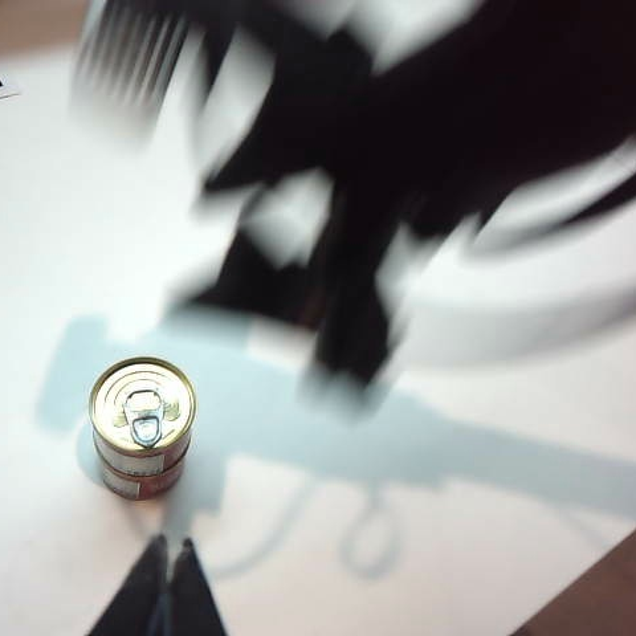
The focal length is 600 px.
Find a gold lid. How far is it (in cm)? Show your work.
Pixel: (142, 398)
Edges: (90, 406), (195, 406)
Apparent size = 195 − 90 = 105 px
Physical size ≈ 5.4 cm
Distance from the camera = focal length × physical size ÷ apparent size = 600 × 5.4 ÷ 105 = 30.9 cm
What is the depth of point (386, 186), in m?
0.18
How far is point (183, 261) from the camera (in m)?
0.47
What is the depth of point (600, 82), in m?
0.15
